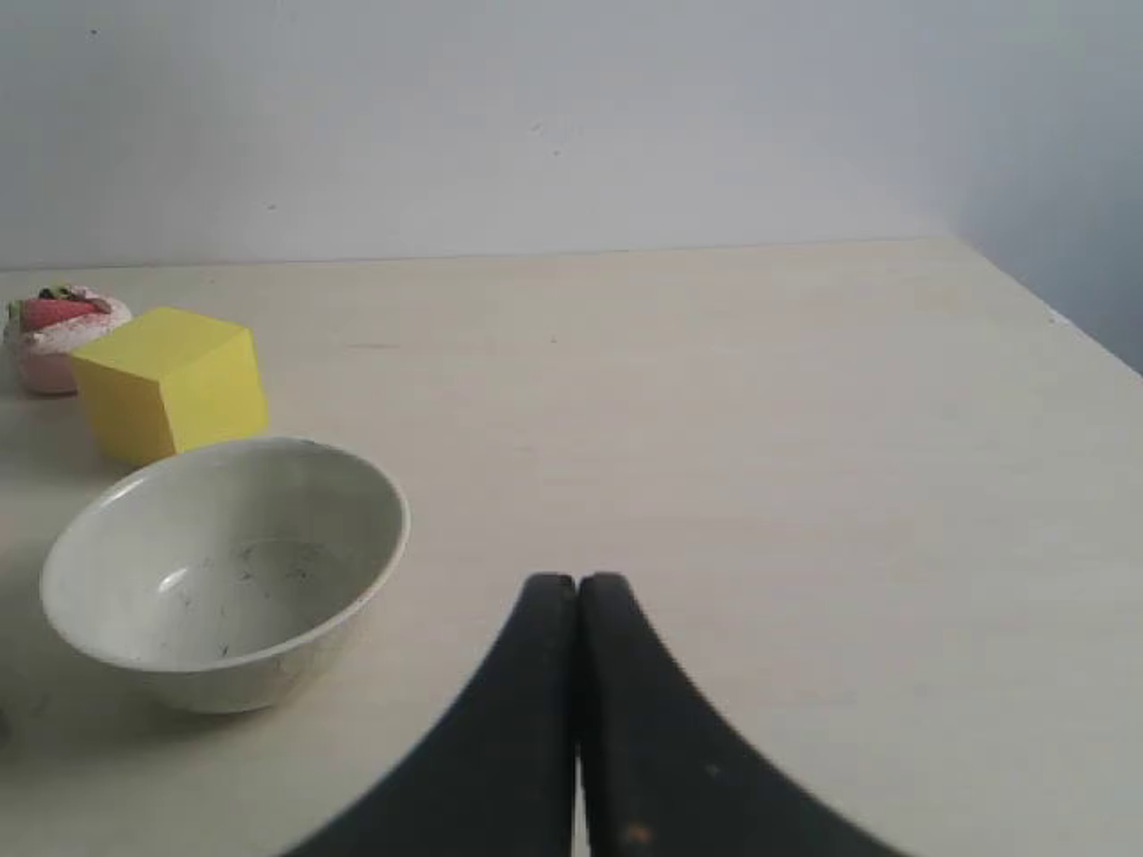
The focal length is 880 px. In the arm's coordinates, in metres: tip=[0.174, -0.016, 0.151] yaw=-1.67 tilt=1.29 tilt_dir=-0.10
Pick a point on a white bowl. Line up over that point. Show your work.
White bowl: at (224, 572)
Spot straight below the gripper: below the picture
Offset right in the picture ≈ -0.139 m
Offset up in the picture ≈ 0.176 m
Picture right, in the arm's axes = (cos(yaw), sin(yaw)) = (cos(-1.67), sin(-1.67)) = (-0.099, -0.995)
Picture up, in the arm's axes = (-sin(yaw), cos(yaw)) = (0.995, -0.099)
Move = offset right × picture right + offset up × picture up = -0.139 × (-0.099, -0.995) + 0.176 × (0.995, -0.099) = (0.189, 0.121) m
New position = tip + move = (0.174, -0.016) + (0.189, 0.121) = (0.363, 0.105) m
Length of the move = √(0.189² + 0.121²) = 0.224 m
Already lined up (within 0.02 m)? 0.224 ≥ 0.02, so no
